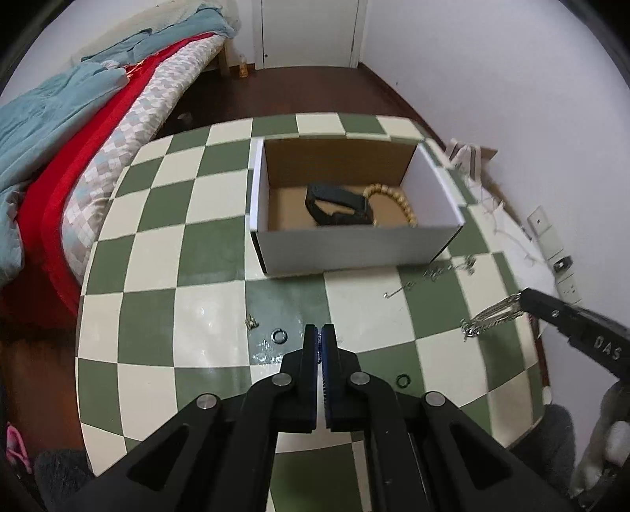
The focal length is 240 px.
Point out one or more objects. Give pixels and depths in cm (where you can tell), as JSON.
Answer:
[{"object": "white cardboard box", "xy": [354, 246], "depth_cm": 19.9}, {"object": "tiny clasp", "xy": [251, 323], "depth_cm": 20.4}, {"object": "beaded bracelet", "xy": [396, 197]}, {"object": "black band", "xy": [338, 203]}]

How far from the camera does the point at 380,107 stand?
133.8 cm

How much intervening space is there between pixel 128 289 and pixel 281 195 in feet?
0.70

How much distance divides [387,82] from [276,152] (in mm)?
1785

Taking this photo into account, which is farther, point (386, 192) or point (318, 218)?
point (386, 192)

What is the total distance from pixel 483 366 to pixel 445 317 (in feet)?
0.24

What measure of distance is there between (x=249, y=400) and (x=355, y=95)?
1810 millimetres

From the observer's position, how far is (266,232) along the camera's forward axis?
171 mm

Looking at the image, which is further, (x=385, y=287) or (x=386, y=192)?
(x=386, y=192)

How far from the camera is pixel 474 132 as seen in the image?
0.80 metres

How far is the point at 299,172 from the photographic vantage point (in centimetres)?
27.0

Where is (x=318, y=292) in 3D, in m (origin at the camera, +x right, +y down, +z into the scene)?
(0.003, 0.034, 0.225)

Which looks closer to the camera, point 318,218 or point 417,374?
point 417,374

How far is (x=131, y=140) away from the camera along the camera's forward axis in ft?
1.24

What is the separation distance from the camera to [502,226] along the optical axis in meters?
0.62

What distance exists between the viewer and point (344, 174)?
0.28 metres

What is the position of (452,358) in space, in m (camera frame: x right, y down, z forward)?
(0.136, 0.100, 0.196)

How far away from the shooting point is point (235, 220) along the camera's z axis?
26.1 cm
